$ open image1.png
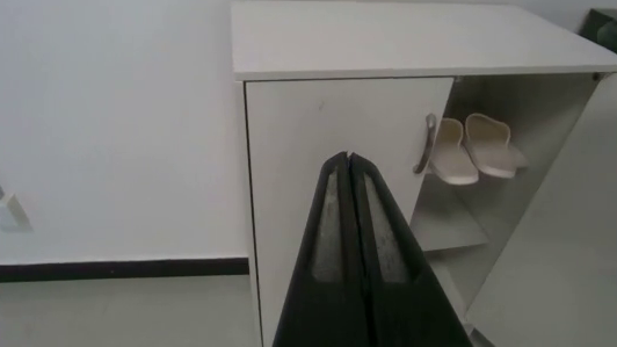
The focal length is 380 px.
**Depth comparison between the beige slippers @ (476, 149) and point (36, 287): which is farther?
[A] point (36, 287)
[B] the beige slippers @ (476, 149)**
[A] point (36, 287)

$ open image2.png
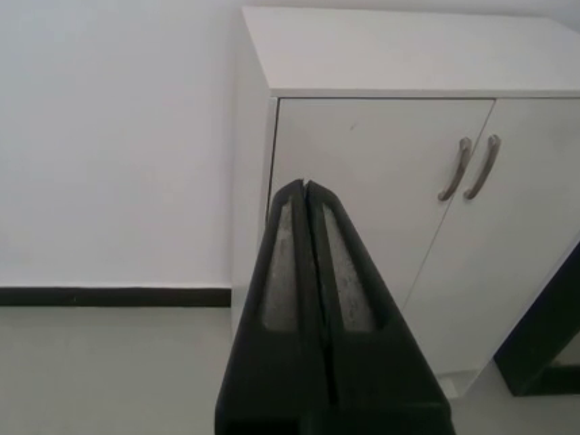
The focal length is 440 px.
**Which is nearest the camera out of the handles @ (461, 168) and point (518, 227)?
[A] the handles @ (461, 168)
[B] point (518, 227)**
[A] the handles @ (461, 168)

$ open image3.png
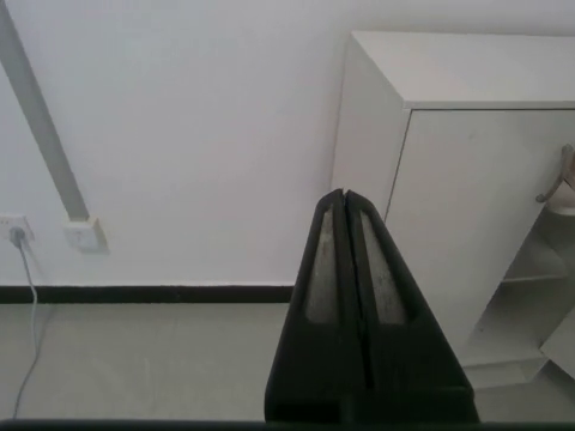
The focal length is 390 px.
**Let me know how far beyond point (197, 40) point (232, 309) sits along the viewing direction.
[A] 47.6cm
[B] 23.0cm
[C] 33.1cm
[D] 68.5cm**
[C] 33.1cm

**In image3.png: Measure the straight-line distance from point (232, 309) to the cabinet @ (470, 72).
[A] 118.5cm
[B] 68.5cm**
[B] 68.5cm

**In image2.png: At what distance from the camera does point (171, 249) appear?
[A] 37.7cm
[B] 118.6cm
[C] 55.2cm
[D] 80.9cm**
[D] 80.9cm

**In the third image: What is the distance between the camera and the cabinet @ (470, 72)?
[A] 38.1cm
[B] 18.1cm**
[A] 38.1cm

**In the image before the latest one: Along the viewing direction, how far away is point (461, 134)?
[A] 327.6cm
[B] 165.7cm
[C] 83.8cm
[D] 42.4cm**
[D] 42.4cm

